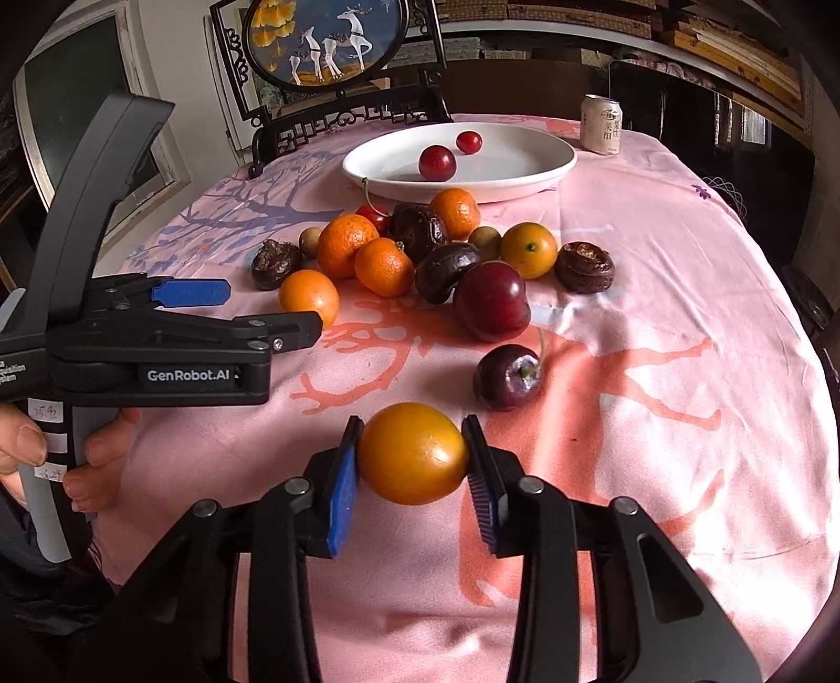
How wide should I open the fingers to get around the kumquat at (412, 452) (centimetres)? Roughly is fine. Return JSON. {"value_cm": 4}
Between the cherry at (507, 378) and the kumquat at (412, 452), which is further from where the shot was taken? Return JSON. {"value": "cherry"}
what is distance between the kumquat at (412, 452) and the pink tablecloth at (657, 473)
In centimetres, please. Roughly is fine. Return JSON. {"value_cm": 11}
